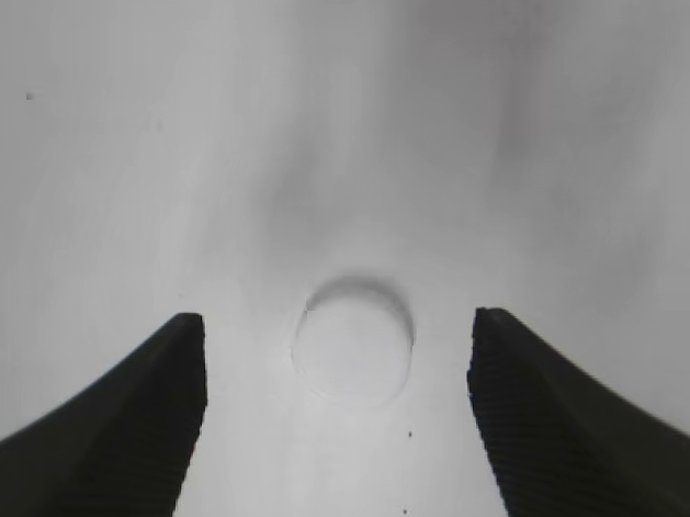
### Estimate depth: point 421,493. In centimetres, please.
Estimated at 18.9 centimetres.

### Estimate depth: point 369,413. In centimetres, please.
Estimated at 18.5 centimetres.

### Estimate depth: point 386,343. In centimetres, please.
Estimated at 17.8 centimetres.

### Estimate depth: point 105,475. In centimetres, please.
Estimated at 7.4 centimetres.

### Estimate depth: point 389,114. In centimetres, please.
Estimated at 16.0 centimetres.

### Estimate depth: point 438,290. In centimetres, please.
Estimated at 17.2 centimetres.

